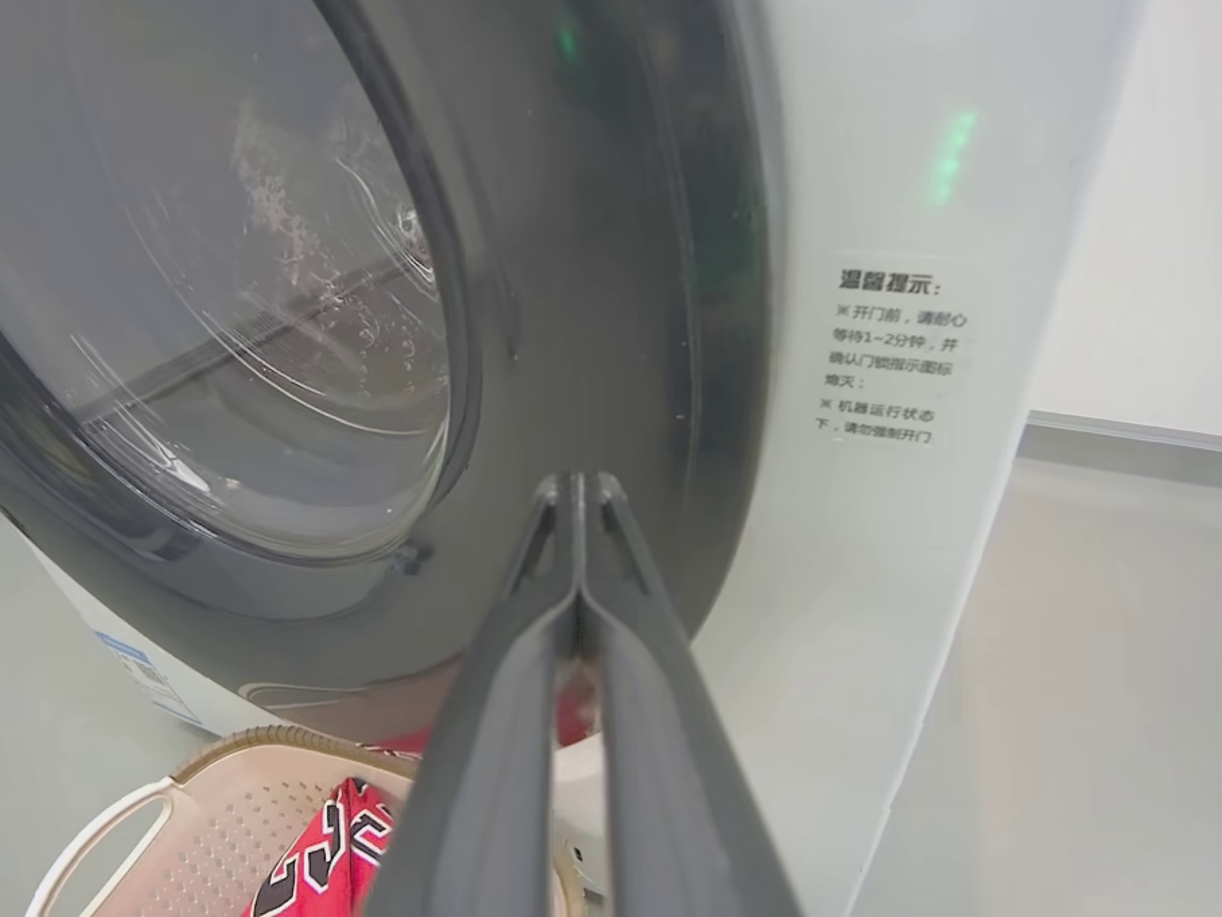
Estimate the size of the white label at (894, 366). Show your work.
Actual span ≈ 5.1 cm
Endpoints: (887, 446), (906, 255)
Apparent span = √((906 - 887)² + (446 - 255)²) = 192 px
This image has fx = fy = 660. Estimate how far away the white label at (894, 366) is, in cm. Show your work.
Depth = focal length · actual span / apparent span = 660 · 5.1 / 192 = 17.5 cm
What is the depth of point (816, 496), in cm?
19.7
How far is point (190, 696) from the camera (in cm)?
52.8
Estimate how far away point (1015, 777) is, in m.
0.499
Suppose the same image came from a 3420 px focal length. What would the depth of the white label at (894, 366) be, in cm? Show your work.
Depth = focal length · actual span / apparent span = 3420 · 5.1 / 192 = 90.8 cm
